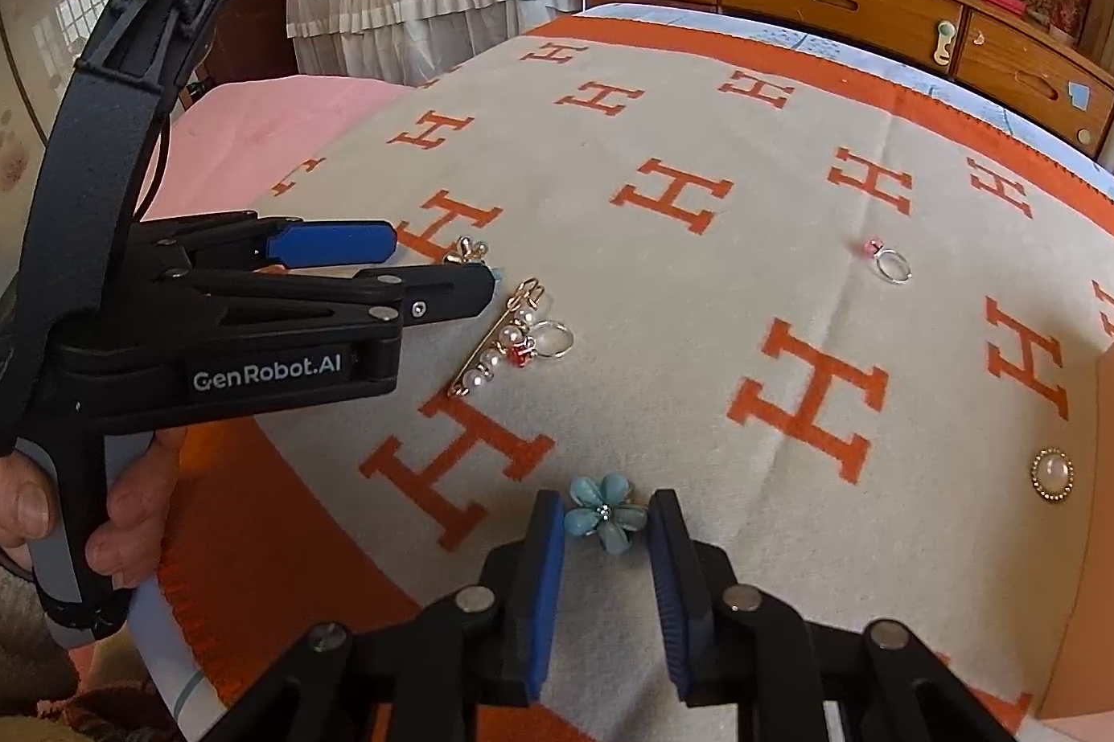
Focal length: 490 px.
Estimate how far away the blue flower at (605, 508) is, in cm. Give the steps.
Real size: about 1.7 cm
Edge pixels: (593, 533), (622, 475)
Apparent size = sqrt((622 - 593)^2 + (533 - 475)^2) = 65 px
Distance = focal length * real size / apparent size = 490 * 1.7 / 65 = 12.8 cm
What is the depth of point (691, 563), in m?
0.090
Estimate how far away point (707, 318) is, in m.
0.167
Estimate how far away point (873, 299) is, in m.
0.167
